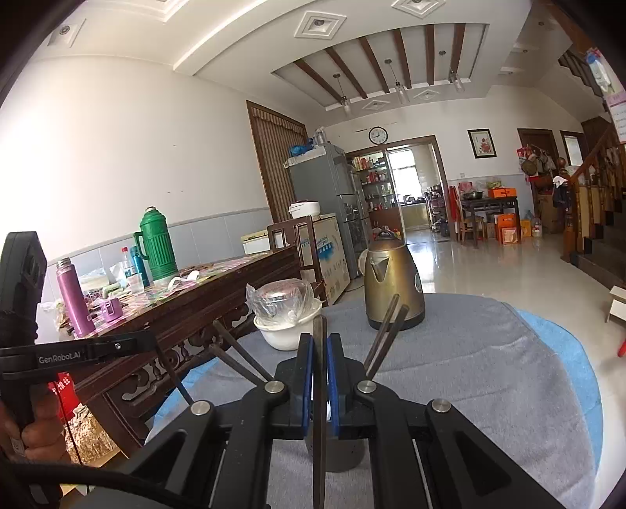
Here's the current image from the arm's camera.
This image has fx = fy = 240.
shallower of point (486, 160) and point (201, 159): Point (201, 159)
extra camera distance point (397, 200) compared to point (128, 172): 3.03 m
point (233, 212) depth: 2.08 m
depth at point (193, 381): 0.49 m
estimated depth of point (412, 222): 4.46 m
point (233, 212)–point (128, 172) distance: 1.07 m
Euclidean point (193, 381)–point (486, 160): 4.86 m
